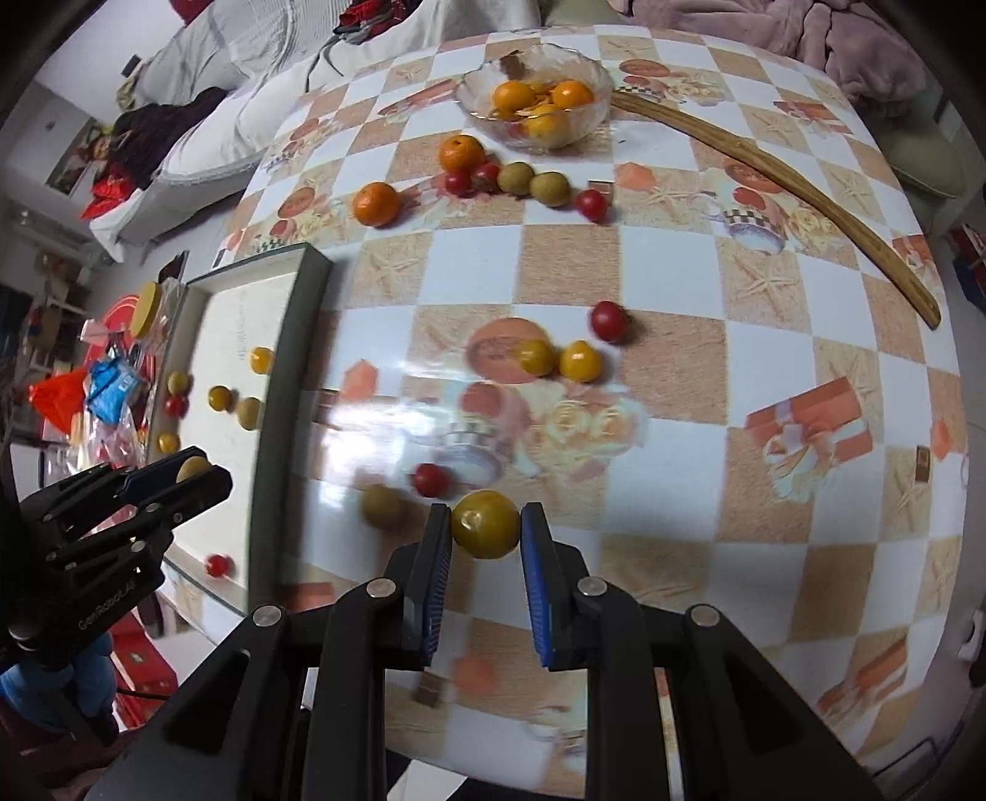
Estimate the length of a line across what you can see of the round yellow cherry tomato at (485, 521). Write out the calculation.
True span ≈ 2.2 cm
Opposite edges: (485, 490), (485, 559)
Apparent span = 559 − 490 = 69 px
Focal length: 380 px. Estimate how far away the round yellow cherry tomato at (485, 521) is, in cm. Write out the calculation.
Distance = focal length × true span / apparent span = 380 × 2.2 / 69 = 12.1 cm
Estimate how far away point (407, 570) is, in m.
0.09
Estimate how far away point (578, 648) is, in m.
0.06
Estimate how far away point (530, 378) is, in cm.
21.7
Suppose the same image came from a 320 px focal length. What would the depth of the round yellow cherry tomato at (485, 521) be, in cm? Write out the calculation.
Distance = focal length × true span / apparent span = 320 × 2.2 / 69 = 10.2 cm
